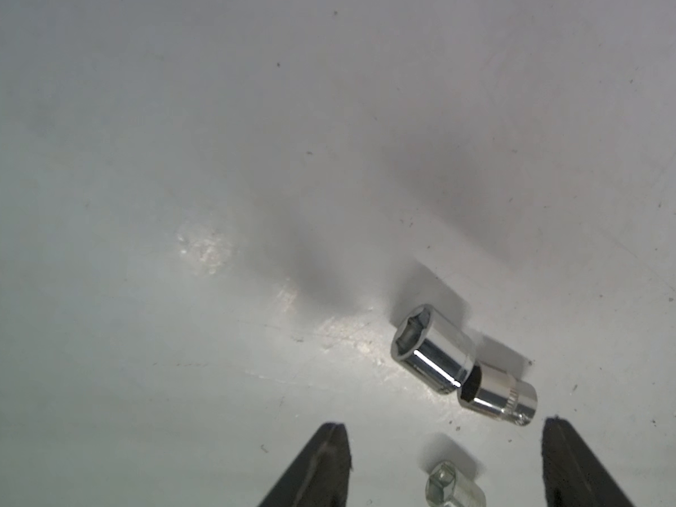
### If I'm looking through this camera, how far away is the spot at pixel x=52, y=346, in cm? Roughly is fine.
13 centimetres

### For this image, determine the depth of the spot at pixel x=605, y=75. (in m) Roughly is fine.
0.10 metres

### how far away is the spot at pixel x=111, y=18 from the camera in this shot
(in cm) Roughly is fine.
10 centimetres

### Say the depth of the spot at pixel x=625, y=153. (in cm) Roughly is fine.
10 centimetres

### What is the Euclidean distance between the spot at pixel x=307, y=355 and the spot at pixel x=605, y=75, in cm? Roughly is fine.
13 centimetres

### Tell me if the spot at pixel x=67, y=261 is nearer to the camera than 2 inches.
No

